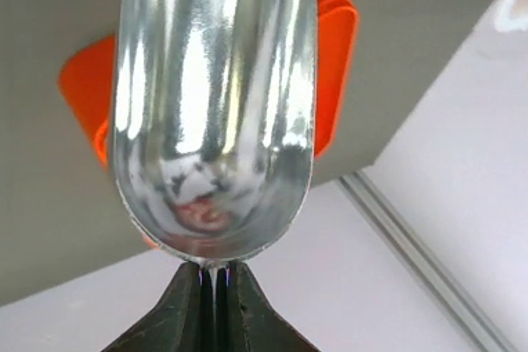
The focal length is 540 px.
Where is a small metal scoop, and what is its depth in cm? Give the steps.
Position in the image: (214, 71)
Opposite edges: (114, 60), (317, 76)
Apparent size = sqrt((317 - 114)**2 + (76 - 60)**2) = 204 px
True size ~ 5.3 cm
Distance = focal length * true size / apparent size = 540 * 5.3 / 204 = 14.0 cm
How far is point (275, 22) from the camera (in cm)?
13.7
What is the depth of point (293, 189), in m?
0.14
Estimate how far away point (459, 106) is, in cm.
66.0
